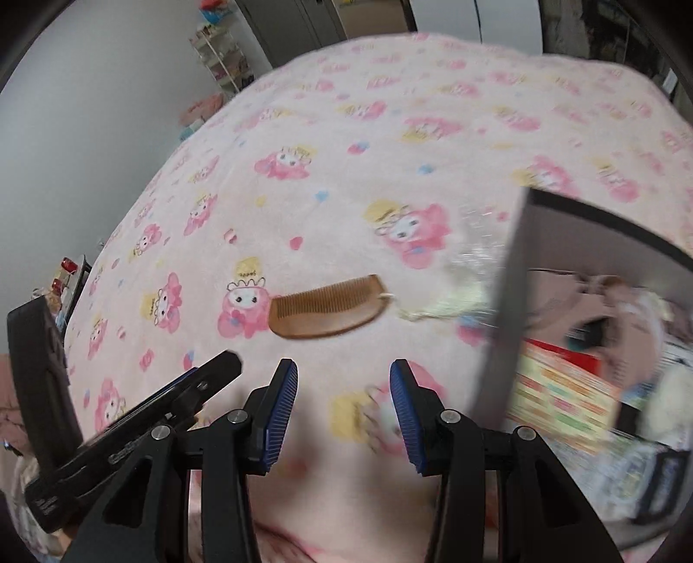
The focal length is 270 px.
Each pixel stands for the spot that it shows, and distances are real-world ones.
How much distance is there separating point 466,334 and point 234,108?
3.075 ft

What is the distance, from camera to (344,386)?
0.726 ft

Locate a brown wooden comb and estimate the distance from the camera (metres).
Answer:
[329, 307], 0.258 metres

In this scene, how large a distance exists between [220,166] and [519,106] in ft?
1.909

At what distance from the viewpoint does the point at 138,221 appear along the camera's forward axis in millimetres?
488

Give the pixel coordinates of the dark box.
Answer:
(502, 312)

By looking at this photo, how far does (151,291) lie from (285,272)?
0.246 m

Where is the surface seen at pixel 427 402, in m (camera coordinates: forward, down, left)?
(0.086, 0.037, -0.030)

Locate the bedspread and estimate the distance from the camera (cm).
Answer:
(346,151), 36.1 cm

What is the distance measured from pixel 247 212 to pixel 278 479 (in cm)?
32.2

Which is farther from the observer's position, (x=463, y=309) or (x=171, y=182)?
(x=171, y=182)

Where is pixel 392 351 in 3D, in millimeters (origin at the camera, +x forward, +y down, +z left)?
(223, 47, -42)

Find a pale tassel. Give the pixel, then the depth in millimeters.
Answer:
(465,298), 219 millimeters

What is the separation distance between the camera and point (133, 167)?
4.259 feet

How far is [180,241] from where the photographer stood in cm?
37.2

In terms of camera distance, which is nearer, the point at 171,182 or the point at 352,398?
the point at 352,398

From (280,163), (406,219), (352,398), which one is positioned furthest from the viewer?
(280,163)

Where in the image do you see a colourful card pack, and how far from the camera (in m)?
[563,389], 0.130 m

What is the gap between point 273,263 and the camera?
0.299m

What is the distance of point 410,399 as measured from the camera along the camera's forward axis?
0.289 feet

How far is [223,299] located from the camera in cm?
29.9

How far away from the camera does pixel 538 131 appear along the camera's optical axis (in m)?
0.284
